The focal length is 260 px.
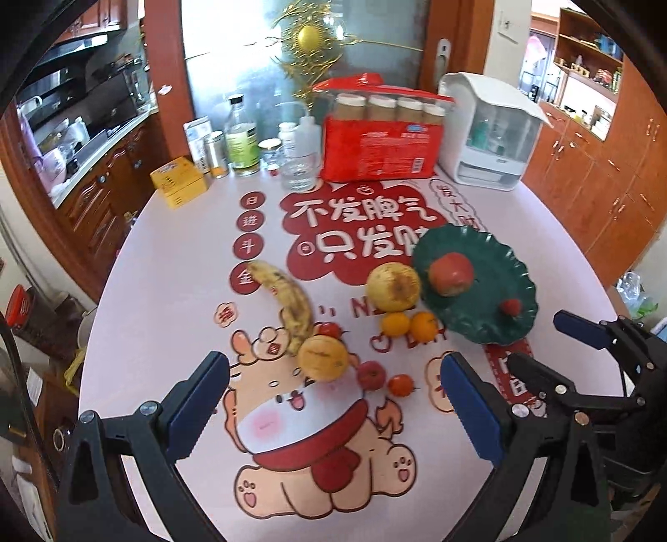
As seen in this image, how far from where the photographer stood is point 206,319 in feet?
1.07

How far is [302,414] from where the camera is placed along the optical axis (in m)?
0.26

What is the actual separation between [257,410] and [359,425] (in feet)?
0.39

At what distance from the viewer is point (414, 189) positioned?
1.766ft

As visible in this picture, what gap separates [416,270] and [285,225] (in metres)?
0.24

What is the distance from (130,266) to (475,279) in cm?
62.4

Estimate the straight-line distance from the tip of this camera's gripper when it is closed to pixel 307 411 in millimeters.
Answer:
176

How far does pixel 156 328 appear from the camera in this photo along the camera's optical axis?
312 mm

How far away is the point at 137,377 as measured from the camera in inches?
10.41

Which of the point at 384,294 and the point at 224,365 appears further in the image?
the point at 384,294

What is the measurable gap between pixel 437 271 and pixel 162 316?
40.6 centimetres

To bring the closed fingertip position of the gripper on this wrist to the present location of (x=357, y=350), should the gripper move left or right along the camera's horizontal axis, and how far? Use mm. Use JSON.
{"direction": "right", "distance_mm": 32}

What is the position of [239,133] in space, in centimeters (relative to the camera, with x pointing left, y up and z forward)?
(19.9, 32.3, 46.2)

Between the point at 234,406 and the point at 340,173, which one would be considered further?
the point at 340,173

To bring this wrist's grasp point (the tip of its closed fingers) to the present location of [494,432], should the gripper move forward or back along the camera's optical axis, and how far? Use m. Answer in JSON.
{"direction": "back", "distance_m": 0.072}

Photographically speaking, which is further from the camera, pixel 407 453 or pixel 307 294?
pixel 307 294

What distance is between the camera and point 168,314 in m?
0.33

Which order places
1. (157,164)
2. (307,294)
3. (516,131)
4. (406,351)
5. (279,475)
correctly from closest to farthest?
1. (279,475)
2. (406,351)
3. (307,294)
4. (516,131)
5. (157,164)

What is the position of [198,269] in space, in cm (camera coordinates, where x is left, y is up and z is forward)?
(21.8, 2.2, 38.0)

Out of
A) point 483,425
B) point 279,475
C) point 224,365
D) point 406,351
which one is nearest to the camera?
point 483,425

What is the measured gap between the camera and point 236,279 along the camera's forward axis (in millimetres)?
371

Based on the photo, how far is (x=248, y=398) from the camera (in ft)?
0.88

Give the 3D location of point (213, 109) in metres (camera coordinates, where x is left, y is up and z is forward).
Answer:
(0.300, 0.438, 0.490)

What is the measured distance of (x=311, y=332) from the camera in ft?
1.01

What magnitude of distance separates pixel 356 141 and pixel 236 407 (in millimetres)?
489

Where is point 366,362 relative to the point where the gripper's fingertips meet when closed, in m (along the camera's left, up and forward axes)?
(-0.039, -0.056, 0.148)

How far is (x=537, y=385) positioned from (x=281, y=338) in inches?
11.11
